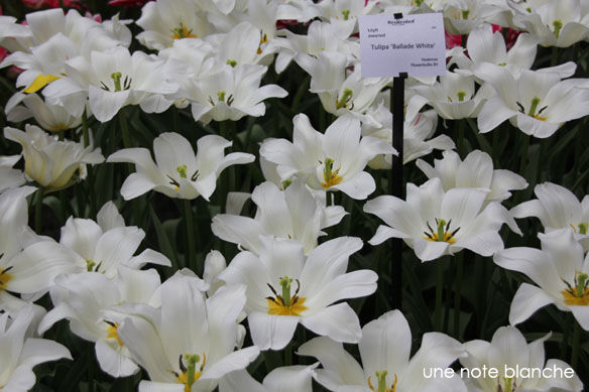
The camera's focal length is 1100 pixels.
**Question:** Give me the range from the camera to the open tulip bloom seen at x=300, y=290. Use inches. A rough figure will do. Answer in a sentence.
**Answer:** Judging by eye, the open tulip bloom seen at x=300, y=290 is 42 inches from the camera.

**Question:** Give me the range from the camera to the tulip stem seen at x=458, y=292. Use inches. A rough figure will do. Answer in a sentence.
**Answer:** Judging by eye, the tulip stem seen at x=458, y=292 is 47 inches from the camera.

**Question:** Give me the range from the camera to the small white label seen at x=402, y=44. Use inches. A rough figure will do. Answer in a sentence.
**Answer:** Judging by eye, the small white label seen at x=402, y=44 is 47 inches from the camera.

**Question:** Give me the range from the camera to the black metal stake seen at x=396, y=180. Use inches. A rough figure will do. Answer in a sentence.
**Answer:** Judging by eye, the black metal stake seen at x=396, y=180 is 47 inches from the camera.

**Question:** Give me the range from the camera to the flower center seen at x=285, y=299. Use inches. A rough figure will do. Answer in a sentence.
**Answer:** Judging by eye, the flower center seen at x=285, y=299 is 41 inches from the camera.

